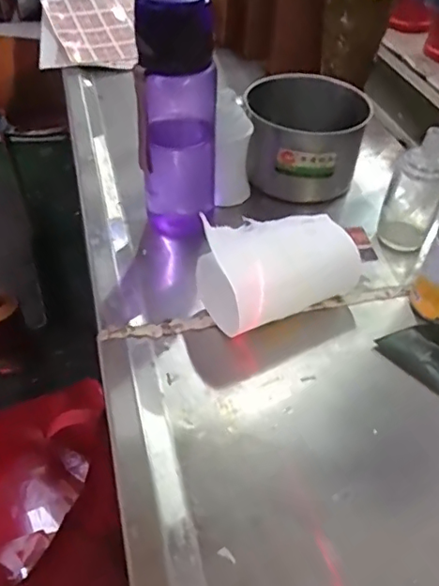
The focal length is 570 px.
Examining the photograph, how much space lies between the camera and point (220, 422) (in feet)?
1.45

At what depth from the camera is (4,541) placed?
2.495 ft

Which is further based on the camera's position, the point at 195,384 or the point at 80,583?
the point at 80,583

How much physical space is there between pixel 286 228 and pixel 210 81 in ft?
0.48

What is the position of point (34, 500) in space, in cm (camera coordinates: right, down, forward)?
(-26.5, 29.6, 81.5)

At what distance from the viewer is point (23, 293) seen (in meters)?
1.34

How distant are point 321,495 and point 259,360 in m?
0.14

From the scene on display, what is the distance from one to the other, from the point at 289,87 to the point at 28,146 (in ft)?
4.32

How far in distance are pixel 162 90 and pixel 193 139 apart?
0.07m

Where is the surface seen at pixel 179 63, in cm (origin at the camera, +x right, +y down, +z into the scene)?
(-3.3, -18.8, 46.0)

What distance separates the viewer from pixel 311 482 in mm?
525

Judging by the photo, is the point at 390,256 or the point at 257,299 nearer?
the point at 257,299

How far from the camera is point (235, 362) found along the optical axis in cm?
48.9

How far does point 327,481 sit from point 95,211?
1.163 feet

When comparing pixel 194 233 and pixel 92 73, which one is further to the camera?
pixel 92 73

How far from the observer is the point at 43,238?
1.50 meters

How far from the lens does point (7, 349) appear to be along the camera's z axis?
1.20 m

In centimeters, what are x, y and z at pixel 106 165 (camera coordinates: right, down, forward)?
(-14.9, -16.8, 74.5)

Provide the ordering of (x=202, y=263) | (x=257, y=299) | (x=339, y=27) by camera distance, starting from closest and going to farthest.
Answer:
1. (x=257, y=299)
2. (x=202, y=263)
3. (x=339, y=27)

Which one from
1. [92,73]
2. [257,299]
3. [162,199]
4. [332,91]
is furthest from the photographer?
[92,73]

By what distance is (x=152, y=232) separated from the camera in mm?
604

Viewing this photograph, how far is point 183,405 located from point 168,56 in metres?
0.28

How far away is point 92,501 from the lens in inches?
27.50
